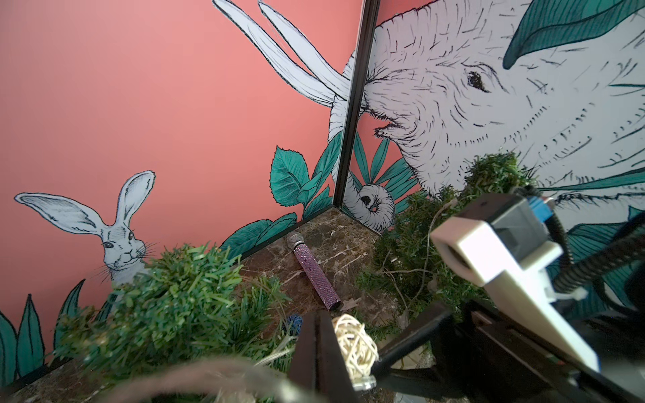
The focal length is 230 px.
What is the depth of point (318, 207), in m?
0.88
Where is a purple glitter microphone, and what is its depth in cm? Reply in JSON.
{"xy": [323, 287], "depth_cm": 55.0}
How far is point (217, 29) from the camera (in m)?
0.42
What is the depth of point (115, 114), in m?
0.36
